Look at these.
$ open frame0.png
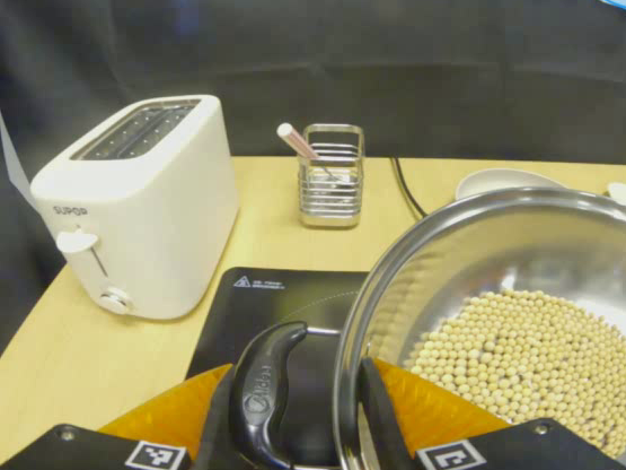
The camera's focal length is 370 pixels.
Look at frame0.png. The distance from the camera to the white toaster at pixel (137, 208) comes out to 9.8 inches.
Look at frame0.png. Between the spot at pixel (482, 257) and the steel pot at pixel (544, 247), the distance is 2.2 inches.
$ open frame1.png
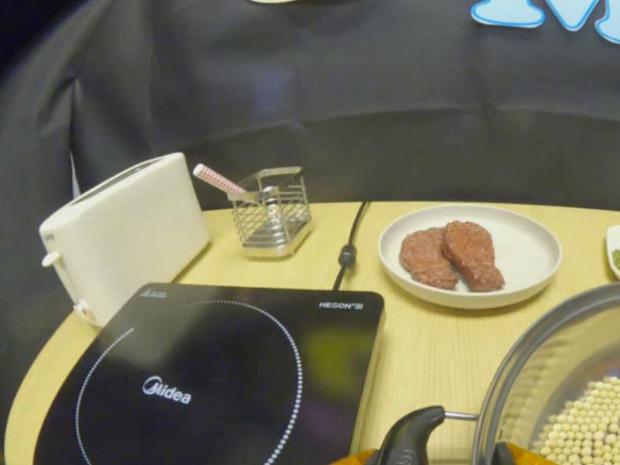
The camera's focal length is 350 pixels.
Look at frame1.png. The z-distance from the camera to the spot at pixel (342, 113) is 23.2 inches.
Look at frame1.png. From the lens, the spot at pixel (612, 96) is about 14.8 inches away.
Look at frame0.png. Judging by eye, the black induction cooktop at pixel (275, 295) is 12.4 inches from the camera.
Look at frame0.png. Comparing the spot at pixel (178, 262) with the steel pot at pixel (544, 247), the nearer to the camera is the steel pot at pixel (544, 247).
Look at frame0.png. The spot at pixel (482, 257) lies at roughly 8.9 inches from the camera.
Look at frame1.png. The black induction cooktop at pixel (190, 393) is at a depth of 8.3 inches.
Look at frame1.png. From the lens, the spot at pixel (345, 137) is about 24.0 inches away.
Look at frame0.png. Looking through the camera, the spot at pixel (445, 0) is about 17.4 inches away.
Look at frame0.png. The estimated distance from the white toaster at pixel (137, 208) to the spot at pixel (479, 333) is 10.2 inches.
